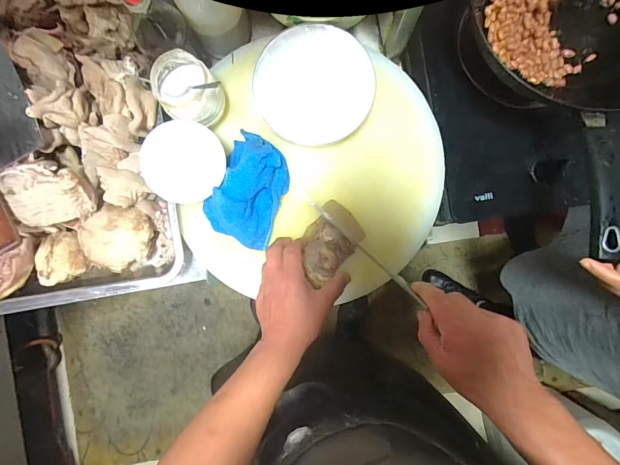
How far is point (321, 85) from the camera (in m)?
0.50
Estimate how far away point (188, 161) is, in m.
0.47
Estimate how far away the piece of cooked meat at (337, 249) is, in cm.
50.1
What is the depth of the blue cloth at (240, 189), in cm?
50.0
